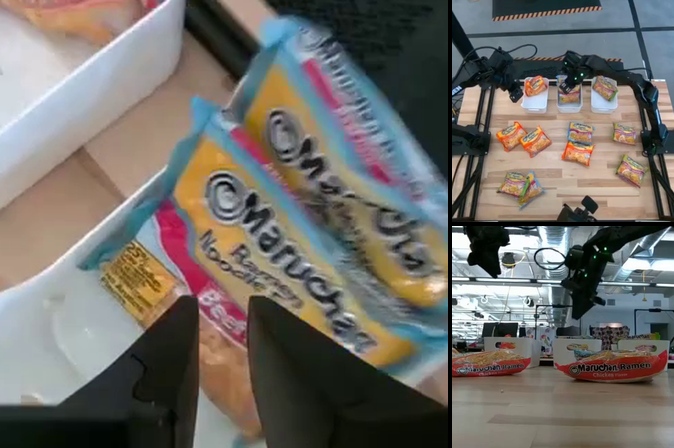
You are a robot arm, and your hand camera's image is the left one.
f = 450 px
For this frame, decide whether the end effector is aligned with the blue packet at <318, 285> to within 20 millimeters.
No.

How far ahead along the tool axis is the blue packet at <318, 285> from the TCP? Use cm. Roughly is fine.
7

